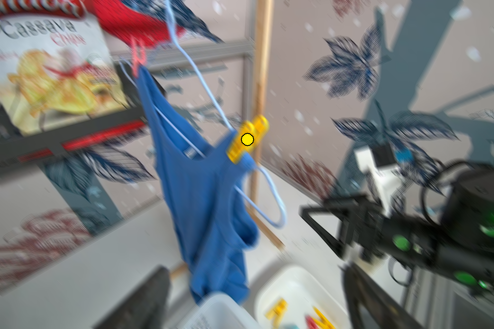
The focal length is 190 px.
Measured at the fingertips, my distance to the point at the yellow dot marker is four inches.
